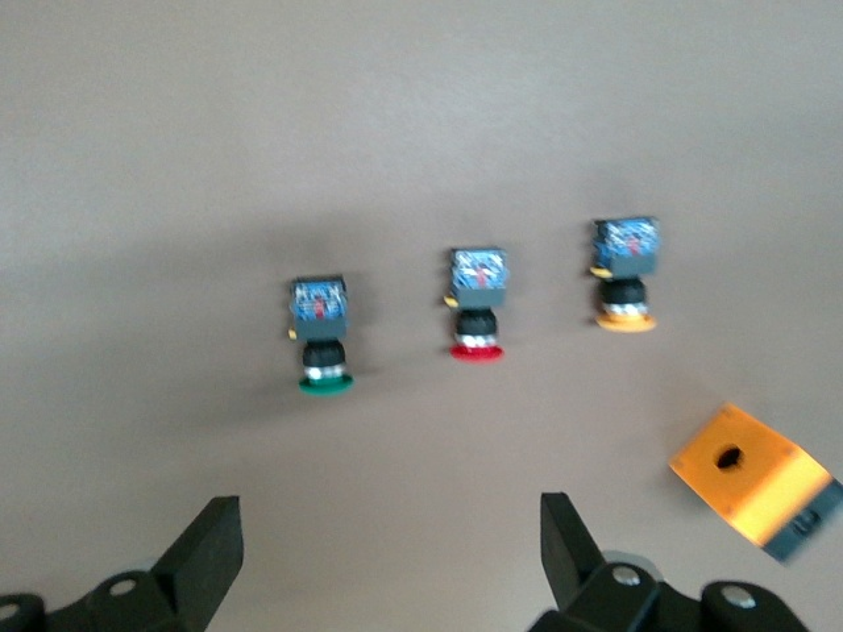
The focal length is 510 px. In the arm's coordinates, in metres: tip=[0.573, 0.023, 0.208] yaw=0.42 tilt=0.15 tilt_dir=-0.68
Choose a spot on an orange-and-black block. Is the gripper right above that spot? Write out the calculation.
Orange-and-black block: at (765, 486)
Going straight down, the gripper lands at: (385, 327)
Error right in the image ≈ 0.256 m
Error up in the image ≈ -0.102 m
Image right, in the arm's axes = (cos(yaw), sin(yaw)) = (cos(0.42), sin(0.42)) = (0.913, 0.408)
Image up, in the arm's axes = (-sin(yaw), cos(yaw)) = (-0.408, 0.913)
Move = error right × image right + error up × image up = 0.256 × (0.913, 0.408) + (-0.102) × (-0.408, 0.913) = (0.275, 0.011) m
Target = tip + move = (0.573, 0.023) + (0.275, 0.011) = (0.848, 0.034) m
Length of the move = √(0.275² + 0.011²) = 0.275 m
Lined up (within 0.02 m)? 0.275 ≥ 0.02, so no
